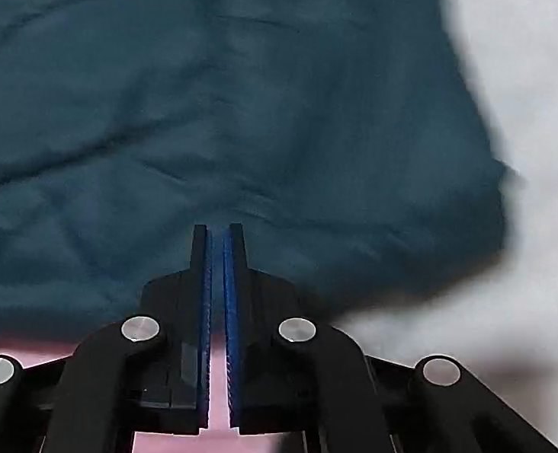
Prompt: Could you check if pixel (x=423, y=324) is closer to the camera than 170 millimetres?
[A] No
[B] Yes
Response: A

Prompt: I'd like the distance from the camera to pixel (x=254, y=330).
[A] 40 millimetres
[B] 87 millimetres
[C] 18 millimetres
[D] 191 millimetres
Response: B

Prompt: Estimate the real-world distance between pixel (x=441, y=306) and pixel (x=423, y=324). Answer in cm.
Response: 1.2 centimetres.

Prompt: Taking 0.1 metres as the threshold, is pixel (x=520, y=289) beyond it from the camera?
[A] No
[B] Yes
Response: B

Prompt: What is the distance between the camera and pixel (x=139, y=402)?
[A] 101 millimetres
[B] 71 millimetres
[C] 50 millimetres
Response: B

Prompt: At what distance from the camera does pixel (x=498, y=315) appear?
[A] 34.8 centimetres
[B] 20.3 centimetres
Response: B

